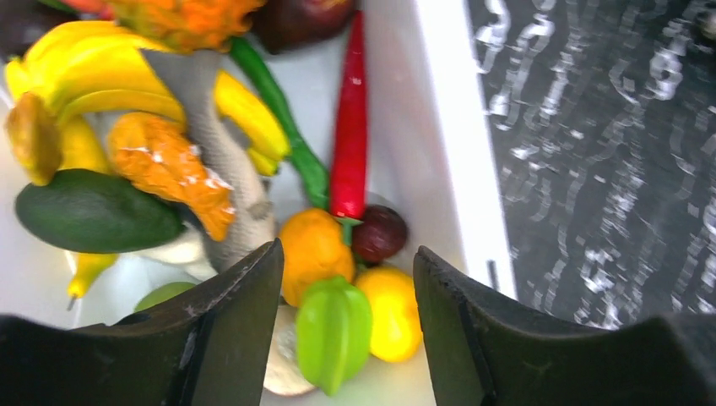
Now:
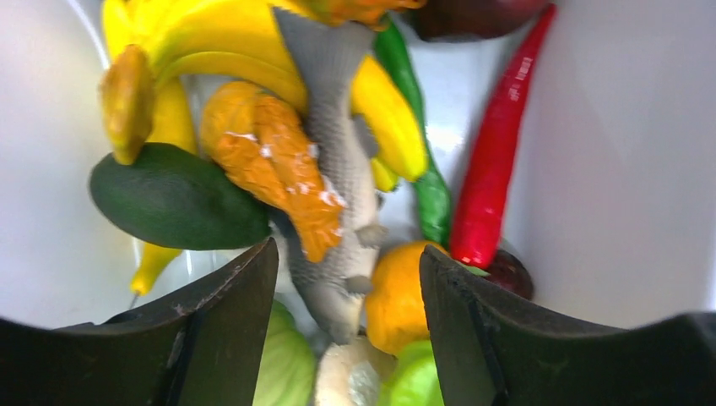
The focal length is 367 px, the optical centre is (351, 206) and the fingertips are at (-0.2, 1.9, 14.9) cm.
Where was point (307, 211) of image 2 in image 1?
[199, 197]
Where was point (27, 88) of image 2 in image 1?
out of view
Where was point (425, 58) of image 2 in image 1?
[283, 68]
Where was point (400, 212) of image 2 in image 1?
[293, 192]
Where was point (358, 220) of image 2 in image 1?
[248, 200]
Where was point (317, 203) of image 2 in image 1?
[205, 189]
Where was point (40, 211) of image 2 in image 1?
out of view
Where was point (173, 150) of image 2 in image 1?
[85, 172]
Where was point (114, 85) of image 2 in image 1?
[16, 123]
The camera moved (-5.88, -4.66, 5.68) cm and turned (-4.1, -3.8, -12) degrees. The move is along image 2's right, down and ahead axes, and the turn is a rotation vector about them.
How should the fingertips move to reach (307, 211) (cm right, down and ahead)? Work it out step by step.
Same point in image 1: (199, 197)
Lens distortion: small
With the camera's turn undone = (199, 197) rotated by (4.1, 3.8, 12) degrees = (233, 143)
Disparity in x = 233 - 307 = -74 px
Pixels from centre = 233 - 351 = -118 px
Depth = (focal length · move right - pixels from centre · move ahead) / disparity = (367 · (-5.88) - (-118) · 5.68) / (-74) = (-2157.96 - (-670.24)) / (-74) = -1487.72 / (-74) = 20.1 cm
Right of the camera = (x - centre x) · depth / focal length = (307 - 351) · 20.1 / 367 = -2.4 cm
Down from the camera = (y - centre y) · depth / focal length = (211 - 206) · 20.1 / 367 = 0.3 cm
From the fingertips = (right, down, depth) - fingertips = (-2.4, 0.3, 20.1) - (-0.2, 1.9, 14.9) = (-2.2, -1.6, 5.2) cm
If I closed now, would that point be between the fingertips? no
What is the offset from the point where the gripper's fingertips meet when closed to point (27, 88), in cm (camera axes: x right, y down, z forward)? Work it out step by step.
Same point in image 1: out of view, so can't triangulate
Depth by eye ≈ 16.9 cm
Right of the camera ≈ -15.2 cm
Down from the camera ≈ -5.5 cm
From the fingertips = (right, down, depth) - fingertips = (-15.2, -5.5, 16.9) - (-0.2, 1.9, 14.9) = (-15.0, -7.4, 2.0) cm
If I closed now, would that point be between the fingertips? no
